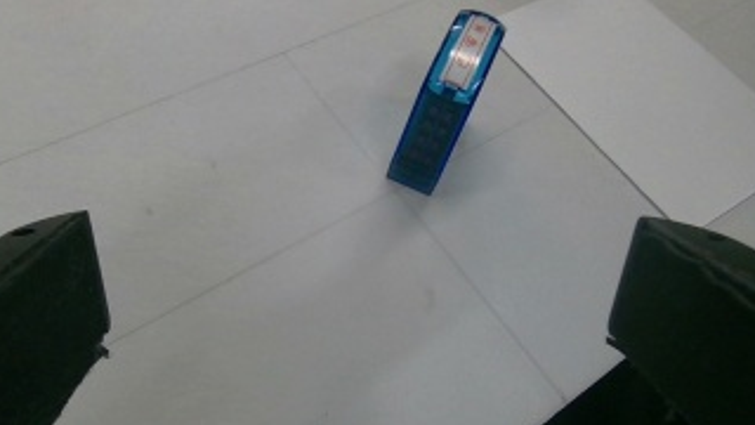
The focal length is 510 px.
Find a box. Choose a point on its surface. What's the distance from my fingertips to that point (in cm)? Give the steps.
Where the fingertips would meet: at (345, 256), depth ~ 10.8 cm
Box: at (444, 102), depth ~ 17.7 cm
Ahead = object depth - fingertip depth = 17.7 - 10.8 = 6.9 cm
Right of the fingertips ~ 3.7 cm
Down from the fingertips ~ -5.6 cm
Distance = sqrt(ahead**2 + right**2 + down**2) = sqrt(6.9**2 + 3.7**2 + (-5.6)**2) = 9.6 cm
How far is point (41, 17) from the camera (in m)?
0.240
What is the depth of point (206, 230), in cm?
20.1
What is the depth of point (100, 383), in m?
0.172
